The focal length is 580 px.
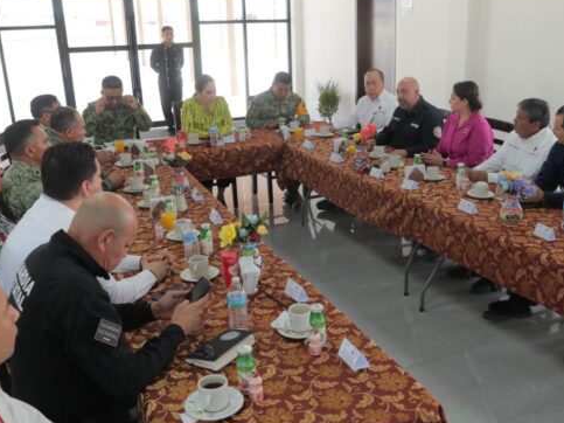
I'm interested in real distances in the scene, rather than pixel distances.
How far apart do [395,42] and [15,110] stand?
17.5ft

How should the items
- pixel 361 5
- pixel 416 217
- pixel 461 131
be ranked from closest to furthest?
1. pixel 416 217
2. pixel 461 131
3. pixel 361 5

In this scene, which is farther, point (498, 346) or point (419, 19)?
point (419, 19)

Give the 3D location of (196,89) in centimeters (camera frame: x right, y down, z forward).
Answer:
(-75, -109, 531)

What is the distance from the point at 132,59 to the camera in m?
8.89

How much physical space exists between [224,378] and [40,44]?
8.29 metres

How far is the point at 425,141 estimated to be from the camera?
14.7 feet

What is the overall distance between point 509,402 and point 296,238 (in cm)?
246

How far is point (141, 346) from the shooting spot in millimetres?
1908

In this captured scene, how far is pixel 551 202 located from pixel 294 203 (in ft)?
9.28

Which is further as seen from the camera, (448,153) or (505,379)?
(448,153)

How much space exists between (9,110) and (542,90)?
6986 mm

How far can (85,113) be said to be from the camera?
5.07 m

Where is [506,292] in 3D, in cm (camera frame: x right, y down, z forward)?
(145, 53, 361)

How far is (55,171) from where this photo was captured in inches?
89.9

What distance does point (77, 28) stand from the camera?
865 centimetres

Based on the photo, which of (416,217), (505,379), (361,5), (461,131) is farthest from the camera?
(361,5)

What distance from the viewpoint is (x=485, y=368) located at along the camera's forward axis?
112 inches

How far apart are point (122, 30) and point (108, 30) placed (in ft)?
0.64

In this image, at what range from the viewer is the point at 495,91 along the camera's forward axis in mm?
5902

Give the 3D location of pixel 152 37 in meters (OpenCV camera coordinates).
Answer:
(-1.95, -2.64, 9.14)

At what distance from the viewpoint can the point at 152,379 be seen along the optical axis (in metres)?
1.68

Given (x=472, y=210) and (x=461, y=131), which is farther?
(x=461, y=131)
